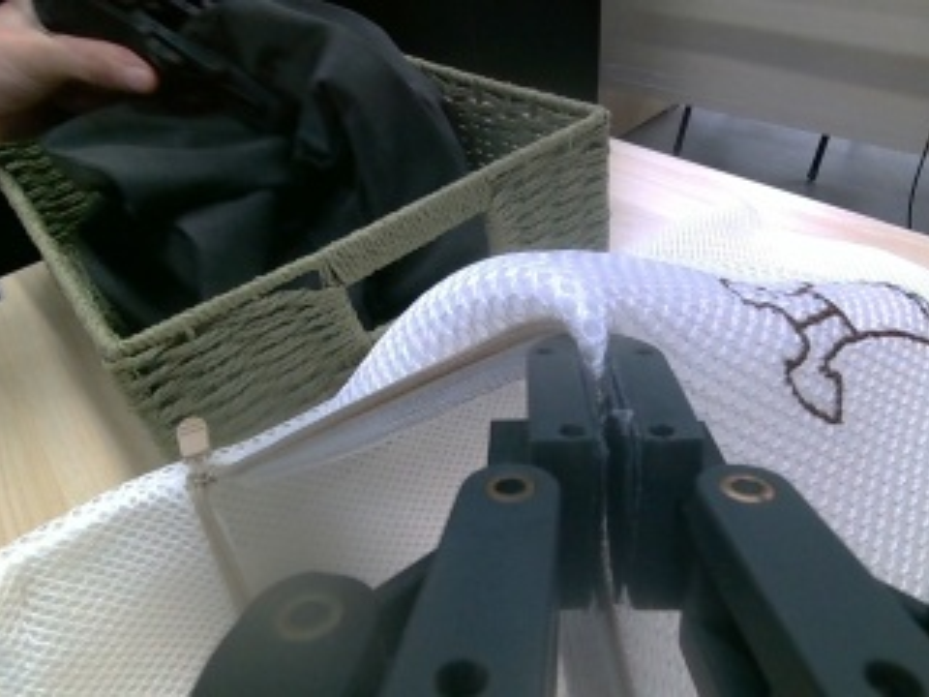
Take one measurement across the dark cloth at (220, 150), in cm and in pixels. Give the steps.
Actual size ≈ 18.5 cm
Edges: (95, 213), (404, 58)
Size in pixels = √((404 - 95)² + (213 - 58)²) = 346 px
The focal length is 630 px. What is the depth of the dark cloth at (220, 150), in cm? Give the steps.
Depth = focal length × actual size / size in pixels = 630 × 18.5 / 346 = 33.7 cm
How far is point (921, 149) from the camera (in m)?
1.270
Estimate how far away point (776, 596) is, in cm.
5.5
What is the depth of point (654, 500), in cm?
7.8
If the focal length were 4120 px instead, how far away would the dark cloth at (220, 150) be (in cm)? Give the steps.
Depth = focal length × actual size / size in pixels = 4120 × 18.5 / 346 = 220.3 cm
